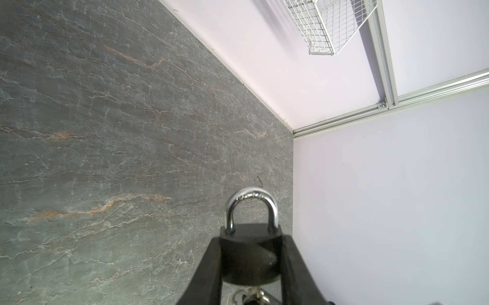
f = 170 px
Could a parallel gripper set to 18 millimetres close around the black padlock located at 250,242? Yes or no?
no

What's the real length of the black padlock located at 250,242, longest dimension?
46 millimetres

